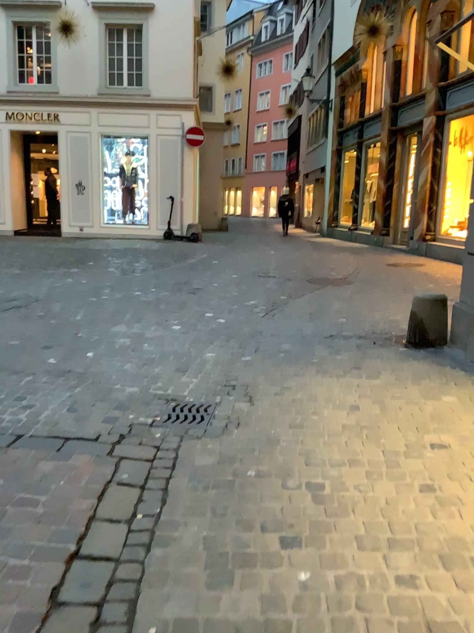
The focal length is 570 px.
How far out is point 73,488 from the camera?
2443 mm

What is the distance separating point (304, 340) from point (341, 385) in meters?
1.11

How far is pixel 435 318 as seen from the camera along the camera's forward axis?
4641 mm

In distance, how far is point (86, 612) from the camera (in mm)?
1753

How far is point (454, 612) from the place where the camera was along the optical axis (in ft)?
5.72

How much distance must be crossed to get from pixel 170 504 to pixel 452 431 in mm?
1518

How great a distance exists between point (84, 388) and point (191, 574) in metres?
1.91

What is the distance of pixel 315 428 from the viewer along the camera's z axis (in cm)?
306

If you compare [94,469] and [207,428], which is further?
[207,428]

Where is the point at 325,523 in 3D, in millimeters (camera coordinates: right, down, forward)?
(340, 790, 2214)

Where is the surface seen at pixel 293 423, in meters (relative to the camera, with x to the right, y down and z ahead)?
(0.31, 0.58, 3.13)

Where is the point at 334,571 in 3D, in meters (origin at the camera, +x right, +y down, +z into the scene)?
(0.32, 0.85, 1.93)

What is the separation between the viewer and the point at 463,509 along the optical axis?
7.48 ft

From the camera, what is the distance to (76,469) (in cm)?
260

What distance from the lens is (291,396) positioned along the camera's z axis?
354 cm

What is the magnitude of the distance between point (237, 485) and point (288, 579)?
2.10 feet

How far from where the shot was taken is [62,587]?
1.85 meters

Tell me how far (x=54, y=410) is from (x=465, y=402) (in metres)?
2.37

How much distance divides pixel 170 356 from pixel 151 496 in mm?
1996
